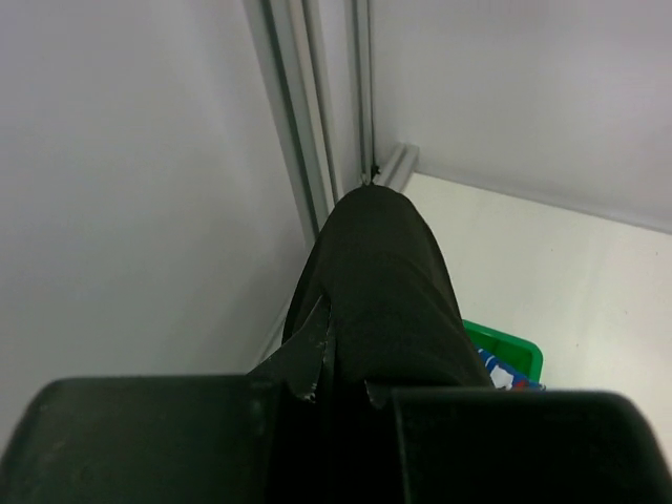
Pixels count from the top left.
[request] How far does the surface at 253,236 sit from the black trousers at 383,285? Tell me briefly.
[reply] About 31.0 centimetres.
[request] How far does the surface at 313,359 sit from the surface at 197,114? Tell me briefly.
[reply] About 28.0 centimetres.
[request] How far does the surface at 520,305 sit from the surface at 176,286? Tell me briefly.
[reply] About 44.0 centimetres.
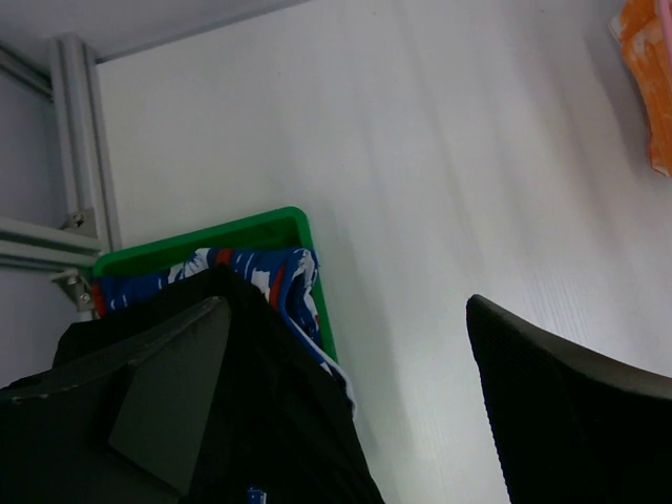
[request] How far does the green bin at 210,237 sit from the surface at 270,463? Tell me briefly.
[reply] About 23.4 centimetres.
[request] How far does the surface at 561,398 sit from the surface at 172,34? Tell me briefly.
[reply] About 64.7 centimetres.
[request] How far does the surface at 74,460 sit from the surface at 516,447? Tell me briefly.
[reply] About 9.8 centimetres.
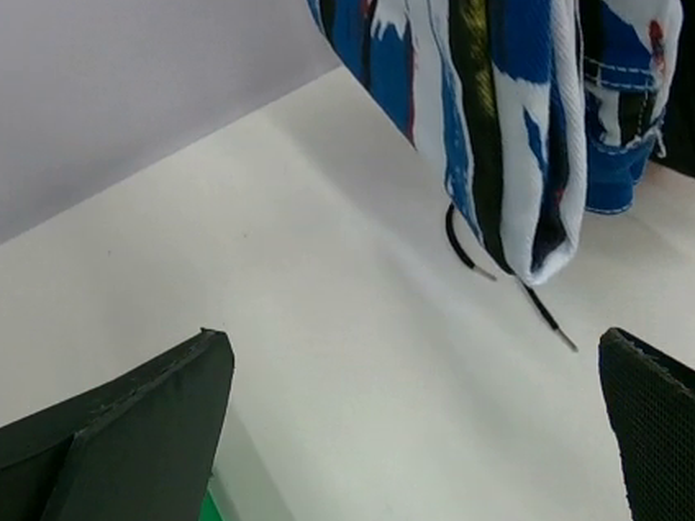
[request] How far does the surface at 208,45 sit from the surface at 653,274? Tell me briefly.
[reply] About 46.0 centimetres.
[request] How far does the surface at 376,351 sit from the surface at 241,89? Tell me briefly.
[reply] About 36.4 centimetres.
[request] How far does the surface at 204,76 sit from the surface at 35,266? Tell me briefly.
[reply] About 23.9 centimetres.
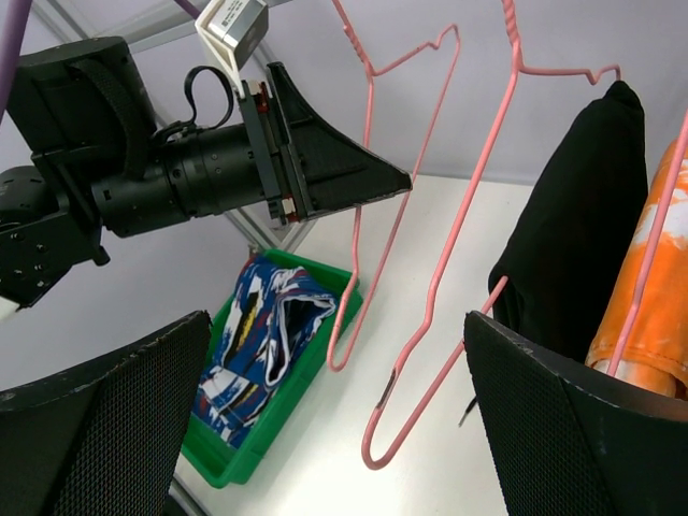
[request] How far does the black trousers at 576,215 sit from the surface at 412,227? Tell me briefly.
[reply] About 48.2 centimetres.
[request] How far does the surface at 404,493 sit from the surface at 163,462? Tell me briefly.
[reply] About 48.0 centimetres.
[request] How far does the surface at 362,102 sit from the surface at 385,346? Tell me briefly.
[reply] About 47.4 centimetres.
